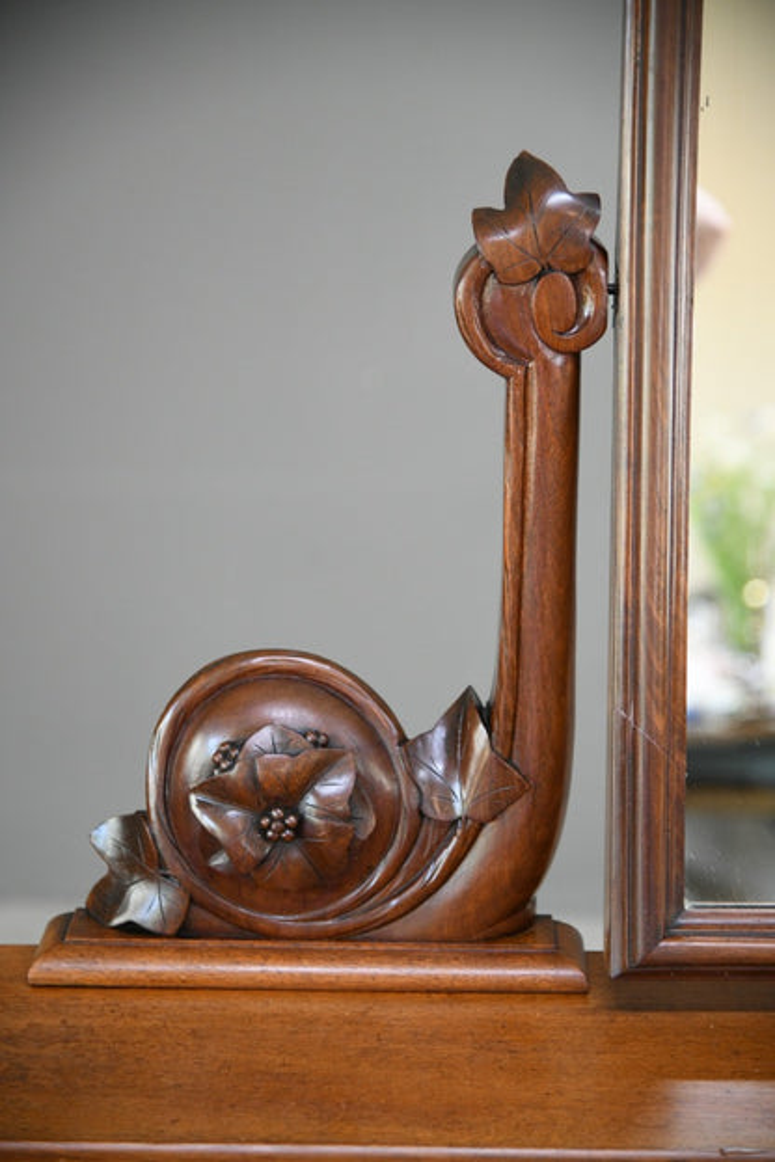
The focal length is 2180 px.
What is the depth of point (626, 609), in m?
0.982
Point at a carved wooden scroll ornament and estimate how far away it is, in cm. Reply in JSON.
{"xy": [332, 751], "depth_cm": 99.7}
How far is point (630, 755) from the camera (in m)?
0.979
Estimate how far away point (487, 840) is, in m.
1.004
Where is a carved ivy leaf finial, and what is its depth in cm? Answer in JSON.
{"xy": [462, 768], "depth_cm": 100.3}
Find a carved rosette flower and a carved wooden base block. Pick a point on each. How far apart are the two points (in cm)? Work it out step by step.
Carved rosette flower: at (284, 810), depth ≈ 100.0 cm
Carved wooden base block: at (308, 959), depth ≈ 99.4 cm
Gap in the image plane ≈ 6.8 cm
Depth gap = 100.0 - 99.4 = 0.6 cm
Distance = √(gap in the image plane² + depth gap²) = √(6.8² + 0.6²) = 6.8 cm
